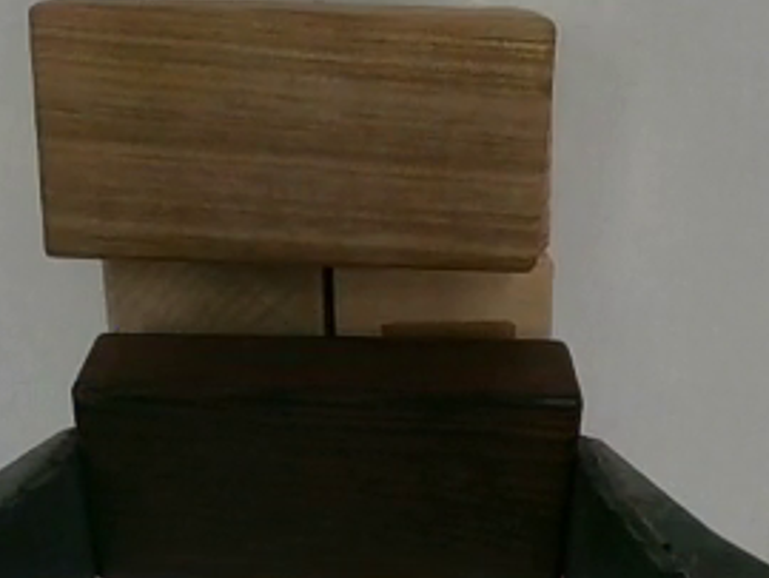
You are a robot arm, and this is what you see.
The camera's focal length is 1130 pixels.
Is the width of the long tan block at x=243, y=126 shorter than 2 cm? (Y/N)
N
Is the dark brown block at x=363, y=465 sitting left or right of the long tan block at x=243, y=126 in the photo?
Right
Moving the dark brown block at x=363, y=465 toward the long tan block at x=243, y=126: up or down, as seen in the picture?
Up
